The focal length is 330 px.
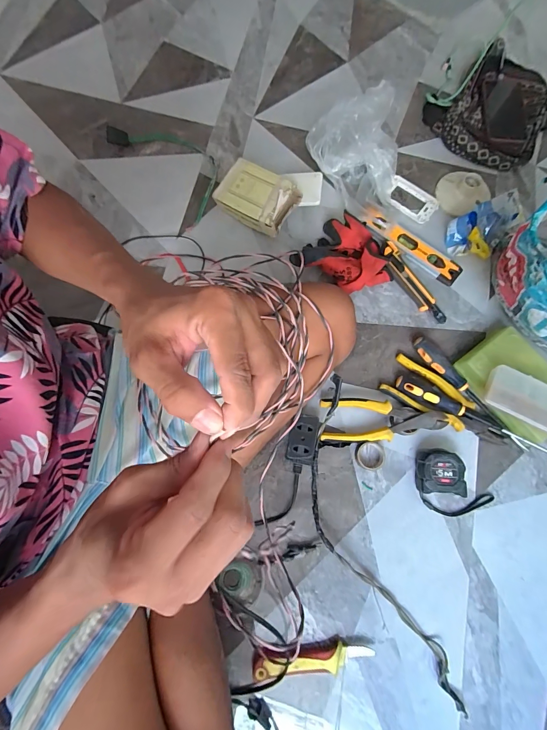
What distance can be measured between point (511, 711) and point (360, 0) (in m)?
1.436

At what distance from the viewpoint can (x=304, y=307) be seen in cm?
44.8

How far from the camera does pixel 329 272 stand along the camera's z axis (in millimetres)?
578

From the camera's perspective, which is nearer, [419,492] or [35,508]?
[35,508]

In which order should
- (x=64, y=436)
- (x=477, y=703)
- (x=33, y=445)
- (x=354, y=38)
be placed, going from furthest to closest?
1. (x=354, y=38)
2. (x=477, y=703)
3. (x=64, y=436)
4. (x=33, y=445)

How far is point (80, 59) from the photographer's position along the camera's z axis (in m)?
0.763

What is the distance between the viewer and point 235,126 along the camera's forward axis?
0.713m

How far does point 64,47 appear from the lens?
0.767 metres

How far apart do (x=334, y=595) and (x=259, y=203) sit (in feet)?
2.147

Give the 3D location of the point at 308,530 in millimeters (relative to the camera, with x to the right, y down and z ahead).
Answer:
(54, 257, 508)

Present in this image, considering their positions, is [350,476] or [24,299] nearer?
[24,299]

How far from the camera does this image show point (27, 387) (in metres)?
0.294

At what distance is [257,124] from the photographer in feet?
2.329

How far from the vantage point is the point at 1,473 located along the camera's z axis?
0.279 metres

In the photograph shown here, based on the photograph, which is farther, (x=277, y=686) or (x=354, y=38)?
(x=354, y=38)

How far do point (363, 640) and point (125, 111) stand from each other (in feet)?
3.551

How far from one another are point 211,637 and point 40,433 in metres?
0.299

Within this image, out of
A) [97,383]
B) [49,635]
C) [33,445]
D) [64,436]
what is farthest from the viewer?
[97,383]

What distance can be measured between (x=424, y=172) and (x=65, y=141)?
2.503ft

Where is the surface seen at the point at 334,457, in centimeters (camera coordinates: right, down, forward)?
(10.1, 15.2, 53.2)

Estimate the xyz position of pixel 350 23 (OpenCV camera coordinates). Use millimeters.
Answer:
(187, -828, 789)

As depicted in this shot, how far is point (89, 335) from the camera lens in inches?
17.26

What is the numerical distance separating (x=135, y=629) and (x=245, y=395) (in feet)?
1.172
